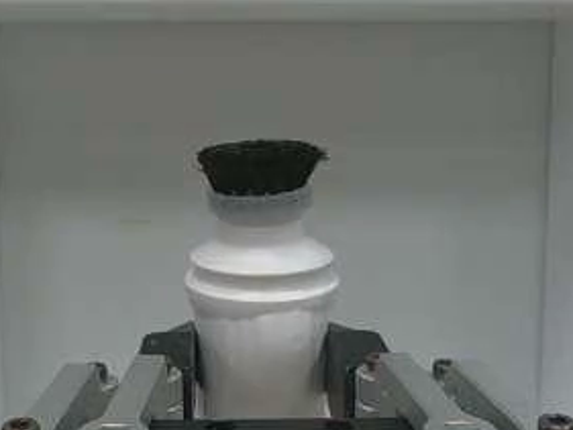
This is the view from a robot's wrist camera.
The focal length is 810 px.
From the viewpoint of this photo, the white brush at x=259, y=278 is 21.4 cm away.
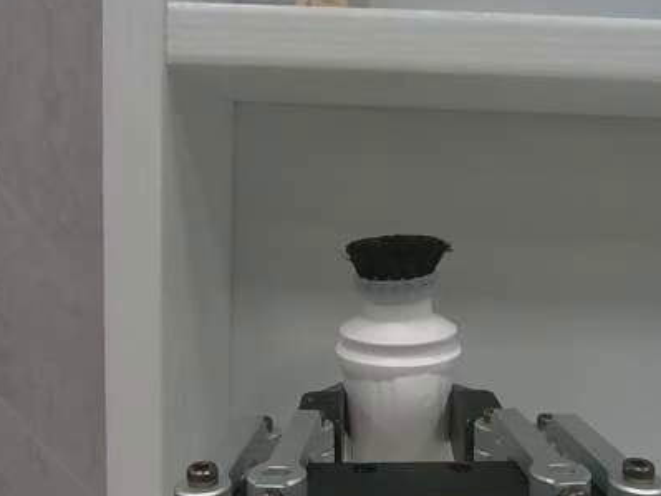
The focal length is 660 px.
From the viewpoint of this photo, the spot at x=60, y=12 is 28.9 cm away.
